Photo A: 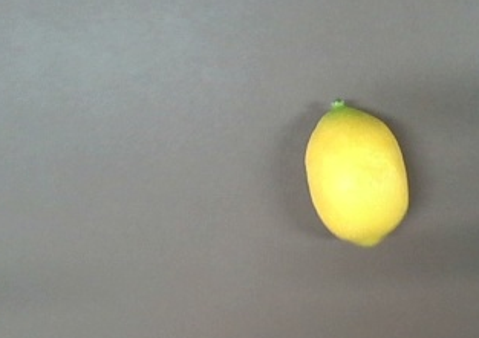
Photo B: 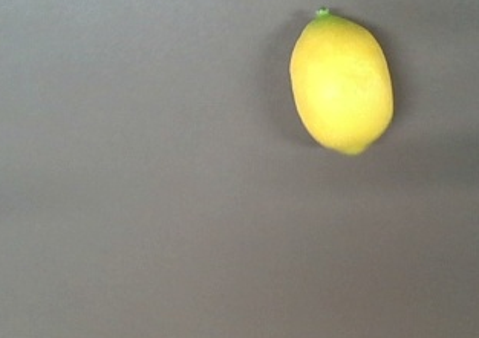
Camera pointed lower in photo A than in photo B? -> no
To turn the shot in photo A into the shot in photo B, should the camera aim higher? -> no
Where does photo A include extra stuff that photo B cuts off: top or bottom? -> top
